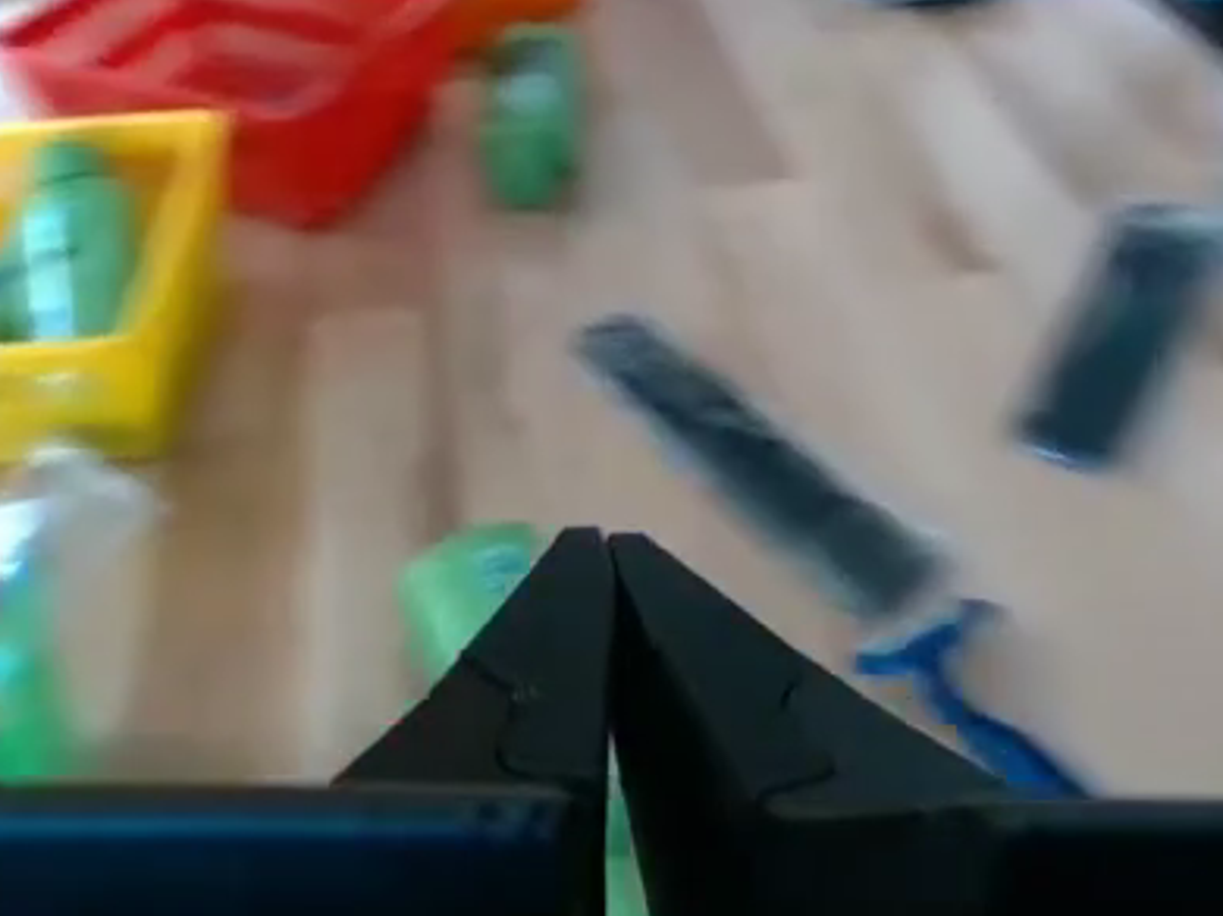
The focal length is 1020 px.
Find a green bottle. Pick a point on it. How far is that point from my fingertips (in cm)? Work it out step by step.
Where the fingertips would meet: at (606, 598), depth ≈ 11.0 cm
Green bottle: at (76, 224), depth ≈ 31.1 cm
Ahead = object depth - fingertip depth = 31.1 - 11.0 = 20.1 cm
Right of the fingertips ≈ -14.4 cm
Down from the fingertips ≈ -7.9 cm
Total distance = √(ahead² + right² + down²) = √(20.1² + (-14.4)² + (-7.9)²) = 26.0 cm
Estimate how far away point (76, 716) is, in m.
0.245
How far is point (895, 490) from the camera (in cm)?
26.8
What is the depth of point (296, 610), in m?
0.260
